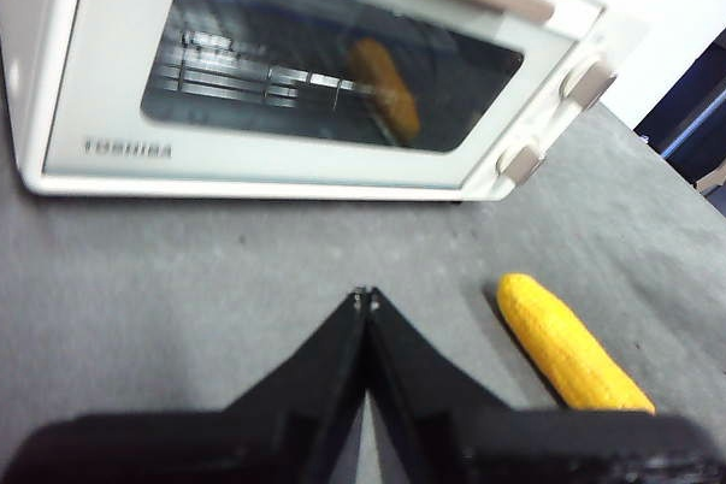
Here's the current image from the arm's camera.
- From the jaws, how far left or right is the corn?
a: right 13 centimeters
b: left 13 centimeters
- a
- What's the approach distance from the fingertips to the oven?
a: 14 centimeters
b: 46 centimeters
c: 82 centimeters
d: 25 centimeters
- a
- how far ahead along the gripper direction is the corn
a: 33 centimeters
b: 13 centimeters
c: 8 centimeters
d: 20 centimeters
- d
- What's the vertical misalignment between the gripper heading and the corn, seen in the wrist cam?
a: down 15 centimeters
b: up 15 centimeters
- a
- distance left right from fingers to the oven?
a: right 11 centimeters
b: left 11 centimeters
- b
